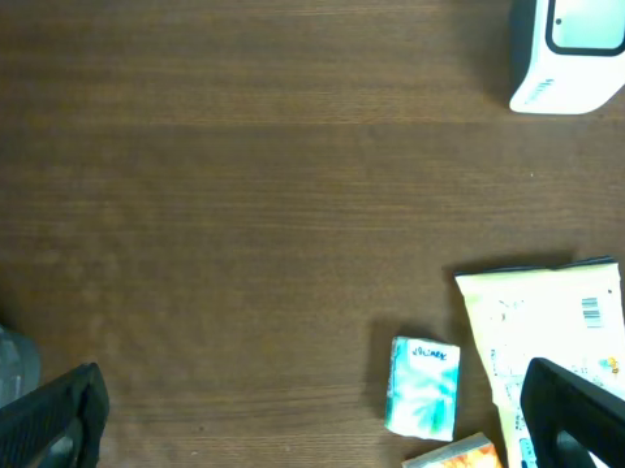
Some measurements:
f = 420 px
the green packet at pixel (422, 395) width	5.5 centimeters
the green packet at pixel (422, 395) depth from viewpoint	34.0 centimeters
